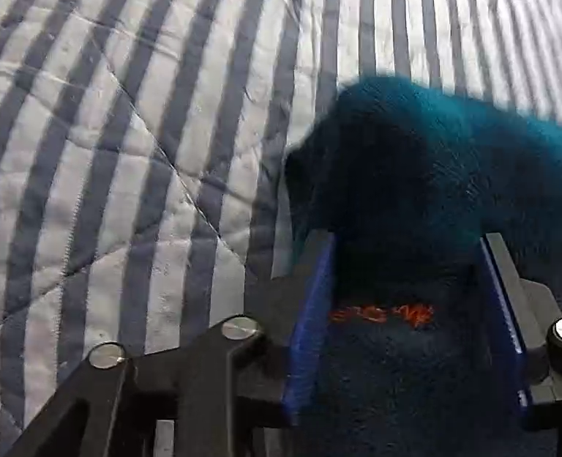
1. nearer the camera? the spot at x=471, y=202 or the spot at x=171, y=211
The spot at x=471, y=202.
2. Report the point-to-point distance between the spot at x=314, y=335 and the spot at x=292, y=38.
Approximately 15.8 centimetres.
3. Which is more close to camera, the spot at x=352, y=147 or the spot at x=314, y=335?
The spot at x=314, y=335 is closer.
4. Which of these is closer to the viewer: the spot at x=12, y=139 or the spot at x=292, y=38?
The spot at x=12, y=139 is closest.
